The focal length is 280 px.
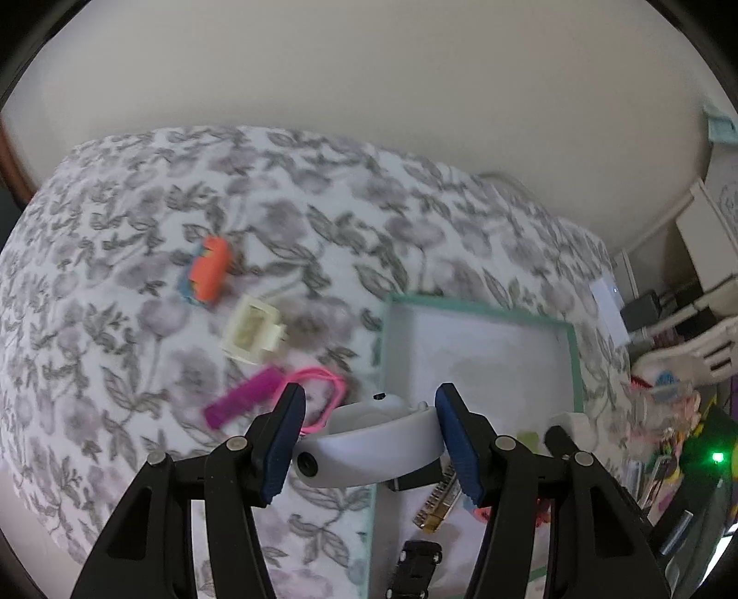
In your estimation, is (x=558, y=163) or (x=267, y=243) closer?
(x=267, y=243)

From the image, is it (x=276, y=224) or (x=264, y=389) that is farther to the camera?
(x=276, y=224)

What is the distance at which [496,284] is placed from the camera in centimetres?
30.9

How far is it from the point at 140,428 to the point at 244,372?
126 mm

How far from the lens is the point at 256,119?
14.36 inches

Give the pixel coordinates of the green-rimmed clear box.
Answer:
(479, 309)

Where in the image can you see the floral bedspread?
(115, 322)

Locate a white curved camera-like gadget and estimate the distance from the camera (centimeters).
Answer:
(369,449), 8.4 centimeters

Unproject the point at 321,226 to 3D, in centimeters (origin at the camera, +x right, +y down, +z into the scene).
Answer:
(-5.1, -9.9, 29.6)

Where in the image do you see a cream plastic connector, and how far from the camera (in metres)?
(253, 331), 0.221 metres

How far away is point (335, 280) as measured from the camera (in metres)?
0.276

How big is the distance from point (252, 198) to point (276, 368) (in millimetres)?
208

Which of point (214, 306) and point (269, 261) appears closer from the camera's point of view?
point (214, 306)

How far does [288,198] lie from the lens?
0.306m

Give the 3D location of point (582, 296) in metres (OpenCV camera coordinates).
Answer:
(0.324, -0.031, 0.337)

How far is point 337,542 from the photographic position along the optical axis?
185 millimetres

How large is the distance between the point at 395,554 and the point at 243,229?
36.0cm

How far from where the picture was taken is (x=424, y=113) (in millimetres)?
333

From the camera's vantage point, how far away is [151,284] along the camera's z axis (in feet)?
0.784

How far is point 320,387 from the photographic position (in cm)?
23.6

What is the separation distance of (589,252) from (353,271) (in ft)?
1.406
